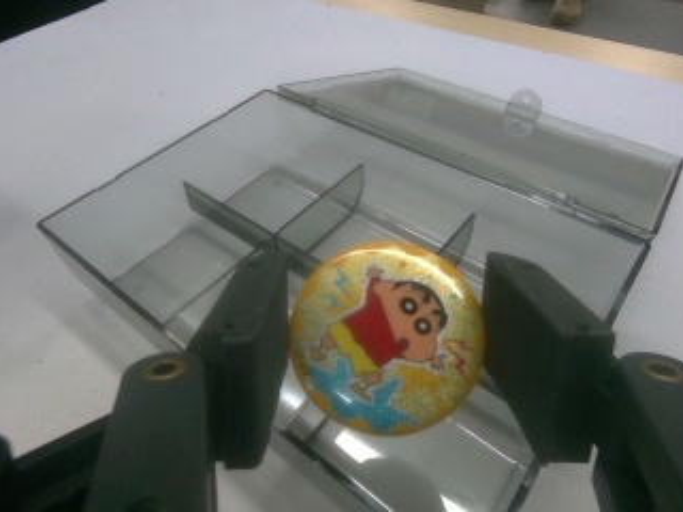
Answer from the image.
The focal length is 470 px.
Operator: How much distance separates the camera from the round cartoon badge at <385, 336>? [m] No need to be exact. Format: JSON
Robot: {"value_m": 0.08}
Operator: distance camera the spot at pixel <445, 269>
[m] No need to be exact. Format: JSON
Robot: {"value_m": 0.09}
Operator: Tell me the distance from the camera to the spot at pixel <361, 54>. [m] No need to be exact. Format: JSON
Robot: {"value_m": 0.36}
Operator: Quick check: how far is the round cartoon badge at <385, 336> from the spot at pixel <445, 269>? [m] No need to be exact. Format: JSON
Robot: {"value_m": 0.02}
